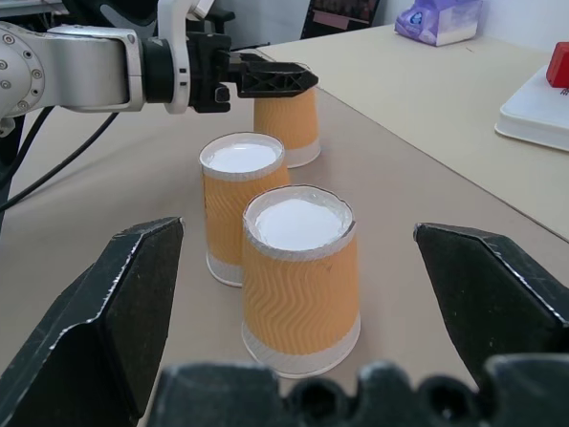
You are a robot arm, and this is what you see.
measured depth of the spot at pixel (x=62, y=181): 14.4 inches
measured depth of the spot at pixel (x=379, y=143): 16.4 inches
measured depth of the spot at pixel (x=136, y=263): 2.7 inches
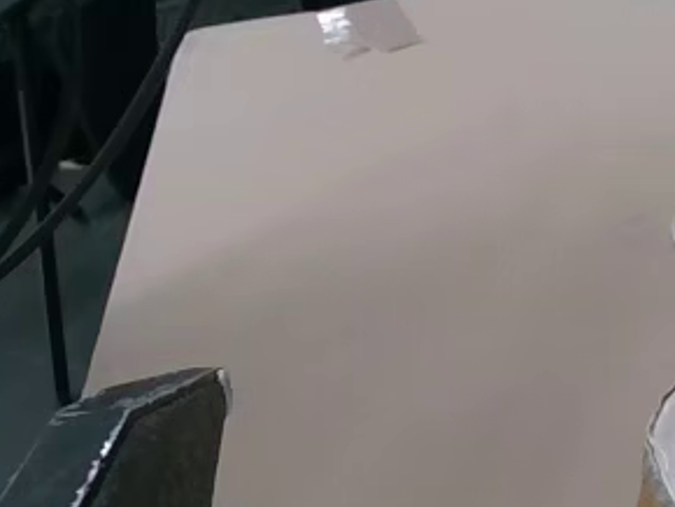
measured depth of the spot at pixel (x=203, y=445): 3.8 inches
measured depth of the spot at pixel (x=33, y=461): 2.8 inches
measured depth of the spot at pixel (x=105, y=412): 3.1 inches
